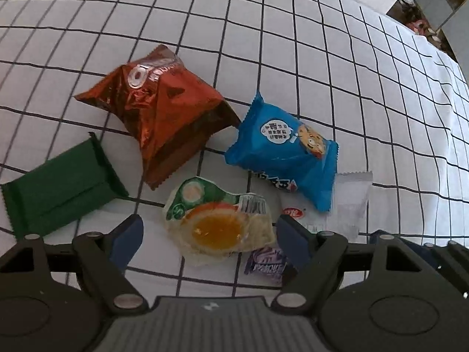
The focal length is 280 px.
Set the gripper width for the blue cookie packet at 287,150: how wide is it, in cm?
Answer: 4.8 cm
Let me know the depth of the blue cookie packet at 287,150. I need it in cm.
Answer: 17.6 cm
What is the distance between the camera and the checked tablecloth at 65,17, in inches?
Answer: 9.1 in
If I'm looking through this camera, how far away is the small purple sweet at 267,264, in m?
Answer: 0.175 m
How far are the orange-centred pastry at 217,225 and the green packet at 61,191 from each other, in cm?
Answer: 10.7 cm
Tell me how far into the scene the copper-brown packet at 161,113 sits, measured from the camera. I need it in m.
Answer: 0.159 m
